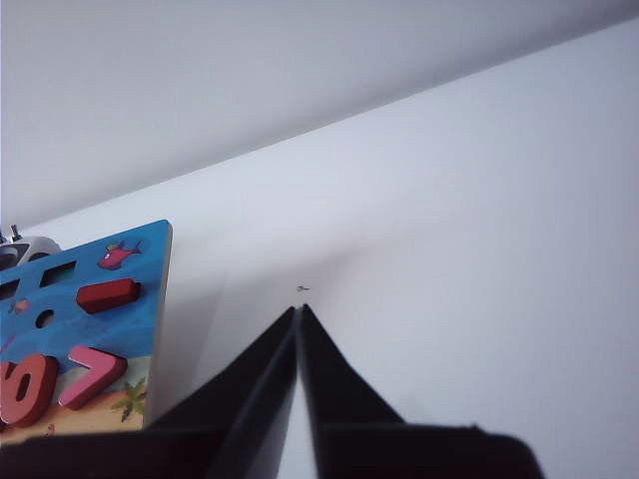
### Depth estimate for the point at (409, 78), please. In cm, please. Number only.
50.7

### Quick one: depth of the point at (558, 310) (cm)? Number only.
21.3

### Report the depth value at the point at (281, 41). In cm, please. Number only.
48.4

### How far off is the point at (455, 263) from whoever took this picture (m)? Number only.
0.263

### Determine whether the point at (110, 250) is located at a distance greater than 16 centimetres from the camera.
yep

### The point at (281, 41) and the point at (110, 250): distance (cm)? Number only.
30.3

